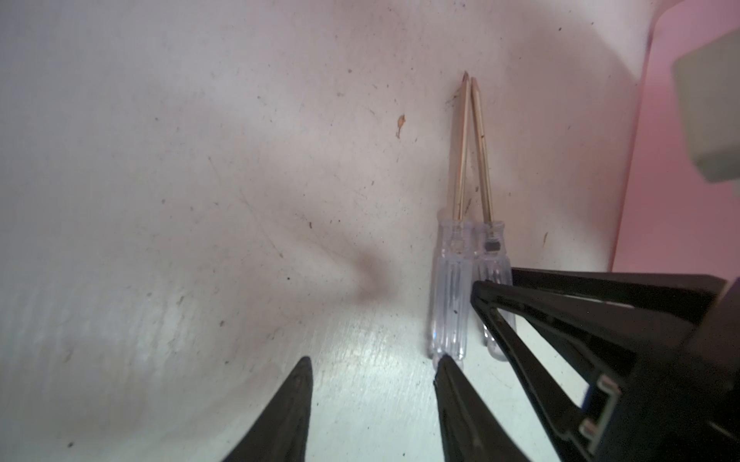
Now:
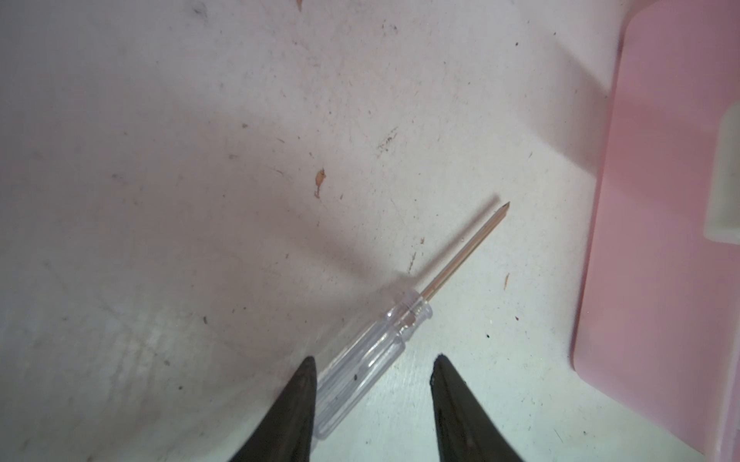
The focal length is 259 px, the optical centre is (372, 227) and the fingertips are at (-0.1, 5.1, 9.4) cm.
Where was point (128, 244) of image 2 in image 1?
[263, 153]
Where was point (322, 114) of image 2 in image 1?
[406, 69]
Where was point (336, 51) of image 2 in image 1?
[419, 19]
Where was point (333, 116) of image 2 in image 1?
[414, 72]
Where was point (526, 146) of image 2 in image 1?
[565, 118]
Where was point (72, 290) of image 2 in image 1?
[223, 183]
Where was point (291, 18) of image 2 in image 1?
out of view
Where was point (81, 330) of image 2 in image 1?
[226, 215]
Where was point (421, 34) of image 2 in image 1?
[484, 12]
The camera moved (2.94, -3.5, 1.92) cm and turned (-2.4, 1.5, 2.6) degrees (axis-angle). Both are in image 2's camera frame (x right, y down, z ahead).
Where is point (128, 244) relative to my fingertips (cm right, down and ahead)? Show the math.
In image 1: (263, 153)
Lens distortion: small
Without the rotation = (263, 153) rotated by (2.4, -1.5, -2.6) degrees = (250, 146)
Disparity in x = 250 - 128 = 122 px
Pixels from centre = 250 - 372 = -122 px
Depth = (focal length * move right - pixels from centre * move ahead) / disparity = (259 * 2.94 - (-122) * 1.92) / 122 = (761.46 - (-234.24)) / 122 = 995.7 / 122 = 8.2 cm
Right of the camera = (x - centre x) * depth / focal length = (128 - 372) * 8.2 / 259 = -7.7 cm
Down from the camera = (y - centre y) * depth / focal length = (244 - 227) * 8.2 / 259 = 0.5 cm
From the fingertips = (right, down, depth) - fingertips = (-7.7, 0.5, 8.2) - (-0.1, 5.1, 9.4) = (-7.6, -4.6, -1.2) cm
Between the fingers? no
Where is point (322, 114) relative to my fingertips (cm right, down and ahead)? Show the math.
In image 1: (406, 69)
Lens distortion: small
Without the rotation = (406, 69) rotated by (2.4, -1.5, -2.6) degrees = (392, 53)
Disparity in x = 392 - 322 = 70 px
Pixels from centre = 392 - 372 = 20 px
Depth = (focal length * move right - pixels from centre * move ahead) / disparity = (259 * 2.94 - 20 * 1.92) / 70 = (761.46 - 38.4) / 70 = 723.06 / 70 = 10.3 cm
Right of the camera ≈ -2.0 cm
Down from the camera ≈ -4.2 cm
From the fingertips = (right, down, depth) - fingertips = (-2.0, -4.2, 10.3) - (-0.1, 5.1, 9.4) = (-1.9, -9.3, 0.9) cm
Between the fingers? no
